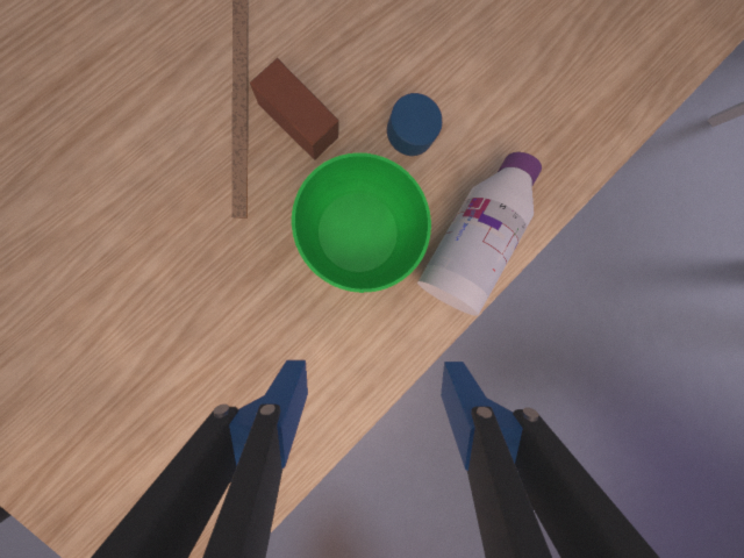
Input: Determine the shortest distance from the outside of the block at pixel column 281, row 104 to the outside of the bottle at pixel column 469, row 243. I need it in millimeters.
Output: 115 millimeters
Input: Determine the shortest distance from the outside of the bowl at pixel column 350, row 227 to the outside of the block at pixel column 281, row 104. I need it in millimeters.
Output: 22 millimeters
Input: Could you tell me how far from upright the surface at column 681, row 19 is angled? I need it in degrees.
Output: 90°
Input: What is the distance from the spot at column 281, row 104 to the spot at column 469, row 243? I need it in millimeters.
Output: 169 millimeters
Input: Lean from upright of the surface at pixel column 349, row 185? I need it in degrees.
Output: 37°
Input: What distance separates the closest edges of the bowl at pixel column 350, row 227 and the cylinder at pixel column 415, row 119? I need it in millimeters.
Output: 33 millimeters
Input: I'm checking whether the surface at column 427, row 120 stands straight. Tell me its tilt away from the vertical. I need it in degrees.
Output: 90°
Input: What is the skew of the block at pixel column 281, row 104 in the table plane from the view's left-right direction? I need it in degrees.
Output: 44°
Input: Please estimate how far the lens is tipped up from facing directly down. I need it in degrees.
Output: 8°
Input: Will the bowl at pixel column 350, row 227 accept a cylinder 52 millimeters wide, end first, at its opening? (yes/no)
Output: yes
